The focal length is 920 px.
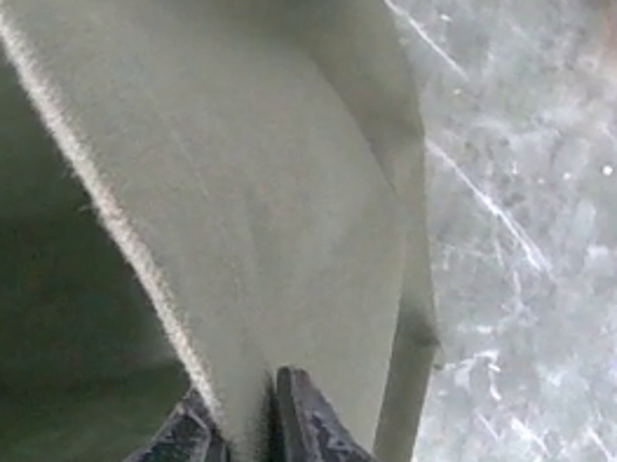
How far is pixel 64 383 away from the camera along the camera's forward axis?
0.45 m

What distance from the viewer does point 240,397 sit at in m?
0.12

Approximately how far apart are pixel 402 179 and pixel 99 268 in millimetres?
155

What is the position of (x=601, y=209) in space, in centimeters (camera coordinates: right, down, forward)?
(12.0, -0.8, 38.3)

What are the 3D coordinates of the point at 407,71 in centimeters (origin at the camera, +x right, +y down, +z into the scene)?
(4.0, -6.4, 37.8)

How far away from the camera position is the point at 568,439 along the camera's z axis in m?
0.41

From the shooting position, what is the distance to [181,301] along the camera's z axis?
119 millimetres

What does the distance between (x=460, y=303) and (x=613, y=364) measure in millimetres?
70

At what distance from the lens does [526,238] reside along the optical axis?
0.39 metres

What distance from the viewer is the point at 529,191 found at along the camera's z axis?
387 mm

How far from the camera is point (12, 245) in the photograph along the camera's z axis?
0.44 metres

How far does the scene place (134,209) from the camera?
0.390 ft

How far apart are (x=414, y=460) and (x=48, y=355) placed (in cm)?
18.8

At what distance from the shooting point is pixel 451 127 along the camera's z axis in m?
0.39

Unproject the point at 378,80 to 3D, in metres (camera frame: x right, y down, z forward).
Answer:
(0.027, -0.057, 0.357)
